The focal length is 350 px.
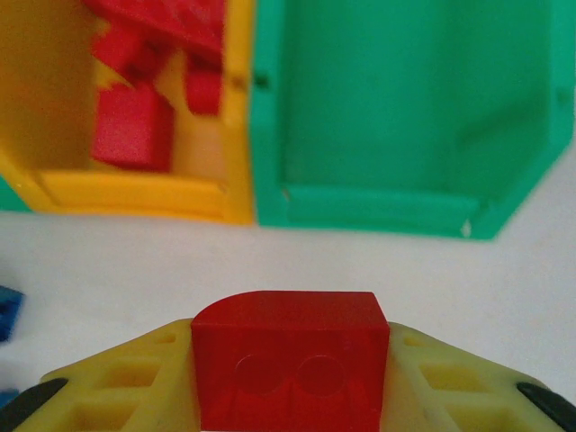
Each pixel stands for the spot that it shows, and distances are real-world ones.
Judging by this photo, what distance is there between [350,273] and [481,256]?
3.04 inches

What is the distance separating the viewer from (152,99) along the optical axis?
0.184 meters

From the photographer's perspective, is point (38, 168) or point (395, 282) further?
point (395, 282)

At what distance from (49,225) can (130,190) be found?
0.290 feet

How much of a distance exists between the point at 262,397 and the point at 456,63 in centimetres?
20.7

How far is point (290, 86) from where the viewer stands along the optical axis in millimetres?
208

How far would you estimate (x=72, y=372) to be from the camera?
6.6 centimetres

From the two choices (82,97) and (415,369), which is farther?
(82,97)

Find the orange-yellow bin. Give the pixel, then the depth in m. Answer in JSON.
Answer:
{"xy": [136, 200], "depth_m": 0.176}

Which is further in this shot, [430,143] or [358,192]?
[430,143]

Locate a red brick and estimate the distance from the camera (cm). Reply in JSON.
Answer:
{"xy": [290, 346], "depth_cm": 7.6}

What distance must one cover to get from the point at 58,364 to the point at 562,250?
1.020 feet

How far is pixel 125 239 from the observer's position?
21.7 cm

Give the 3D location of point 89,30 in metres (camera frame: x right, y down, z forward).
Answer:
(-0.116, -0.109, 0.206)

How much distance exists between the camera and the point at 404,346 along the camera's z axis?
7.8 cm

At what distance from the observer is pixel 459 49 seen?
201 millimetres

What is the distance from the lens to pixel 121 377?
0.069 metres

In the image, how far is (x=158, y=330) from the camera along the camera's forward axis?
0.277 ft

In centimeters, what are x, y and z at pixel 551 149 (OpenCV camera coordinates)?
(9.9, -2.5, 13.1)
